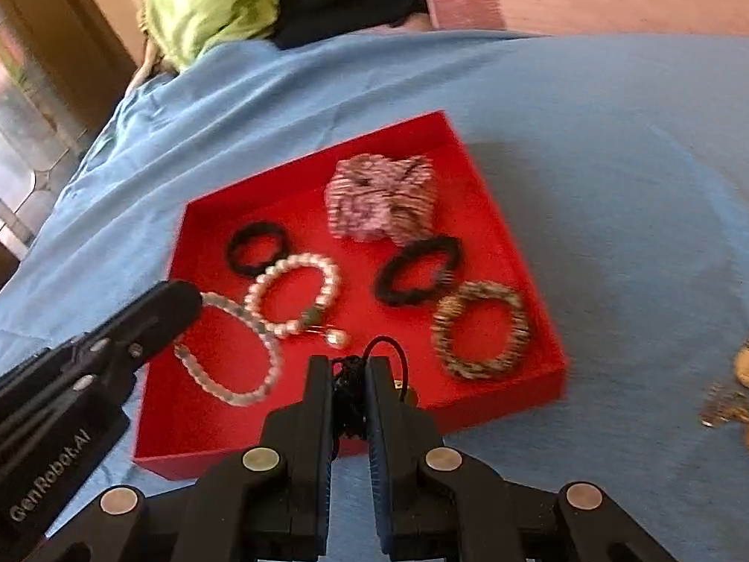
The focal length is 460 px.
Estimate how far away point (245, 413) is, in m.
0.262
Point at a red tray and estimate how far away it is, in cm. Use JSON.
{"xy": [186, 431], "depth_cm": 26.6}
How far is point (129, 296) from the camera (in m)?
0.388
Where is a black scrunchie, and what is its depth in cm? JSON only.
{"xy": [447, 245], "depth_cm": 28.7}
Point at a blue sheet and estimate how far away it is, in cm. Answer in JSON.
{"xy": [654, 171], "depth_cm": 26.7}
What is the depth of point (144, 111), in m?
0.671
